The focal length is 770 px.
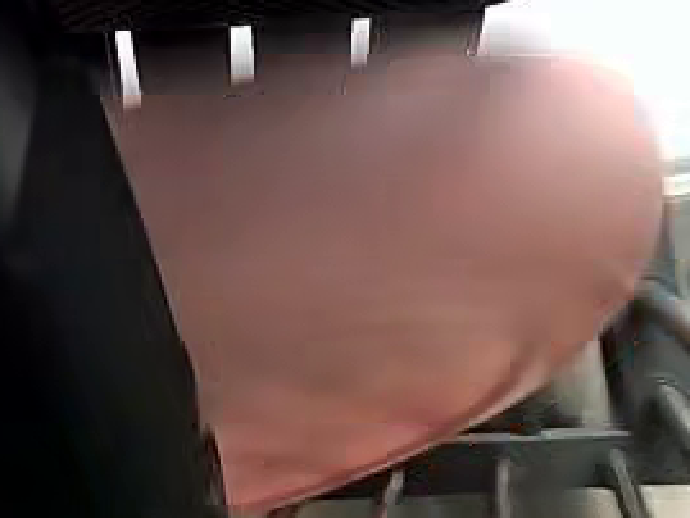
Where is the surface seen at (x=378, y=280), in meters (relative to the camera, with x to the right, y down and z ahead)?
(0.005, 0.003, 0.119)

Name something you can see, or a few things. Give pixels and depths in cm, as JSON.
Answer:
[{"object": "pink cup", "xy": [414, 247], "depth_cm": 11.7}]

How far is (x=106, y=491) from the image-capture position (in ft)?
0.221

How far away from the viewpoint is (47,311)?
0.058 meters

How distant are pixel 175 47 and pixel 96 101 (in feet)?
0.097

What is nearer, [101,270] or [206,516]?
[101,270]

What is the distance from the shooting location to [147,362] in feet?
0.235

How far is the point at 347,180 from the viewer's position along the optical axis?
112 mm

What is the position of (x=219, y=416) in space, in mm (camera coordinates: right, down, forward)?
(-22, 27, 133)

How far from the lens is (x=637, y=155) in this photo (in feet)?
0.400

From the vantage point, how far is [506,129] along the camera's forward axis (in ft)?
0.370

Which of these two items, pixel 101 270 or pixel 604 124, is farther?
pixel 604 124

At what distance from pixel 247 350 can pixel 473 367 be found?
36 millimetres

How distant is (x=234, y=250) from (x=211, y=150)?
17 mm

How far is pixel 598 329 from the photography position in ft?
0.425

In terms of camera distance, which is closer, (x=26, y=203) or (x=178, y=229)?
(x=26, y=203)

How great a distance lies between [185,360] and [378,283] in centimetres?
4.0

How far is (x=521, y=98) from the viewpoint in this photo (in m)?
0.113
